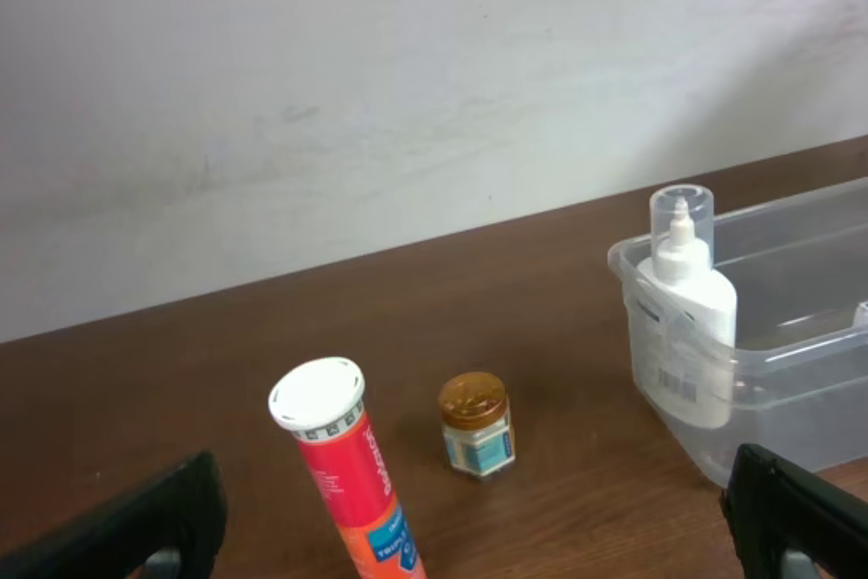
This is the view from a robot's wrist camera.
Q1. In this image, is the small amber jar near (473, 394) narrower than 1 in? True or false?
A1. False.

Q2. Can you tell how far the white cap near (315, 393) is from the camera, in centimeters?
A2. It's roughly 17.7 cm from the lens.

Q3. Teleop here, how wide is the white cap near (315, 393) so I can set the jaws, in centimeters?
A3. Somewhere near 3.2 cm.

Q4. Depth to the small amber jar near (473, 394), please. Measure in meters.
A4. 0.293 m.

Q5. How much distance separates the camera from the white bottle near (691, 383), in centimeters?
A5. Around 26.7 cm.

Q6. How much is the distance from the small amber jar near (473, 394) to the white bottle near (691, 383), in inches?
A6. roughly 4.6 in

